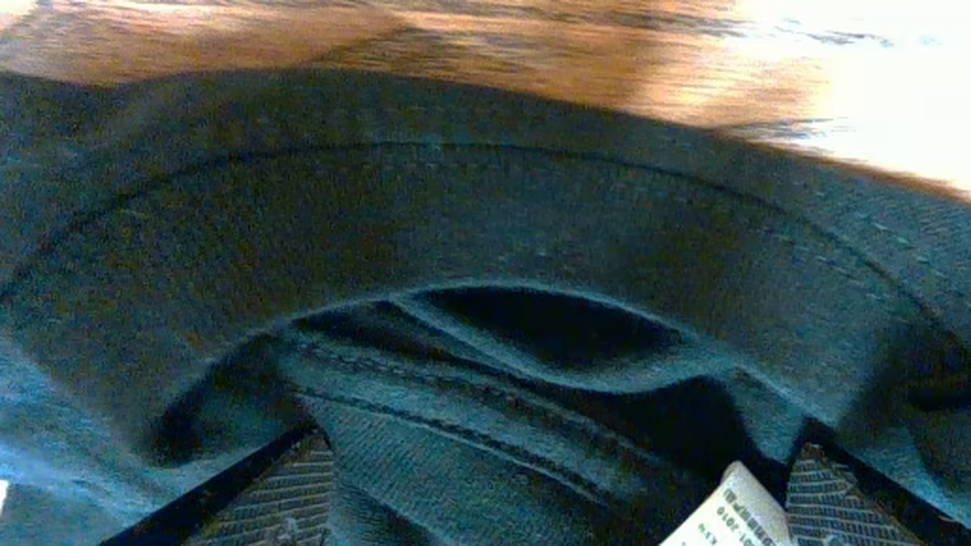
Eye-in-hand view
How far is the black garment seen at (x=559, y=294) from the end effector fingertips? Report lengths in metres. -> 0.027 m
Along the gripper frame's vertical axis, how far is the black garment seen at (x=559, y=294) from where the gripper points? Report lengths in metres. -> up by 0.025 m
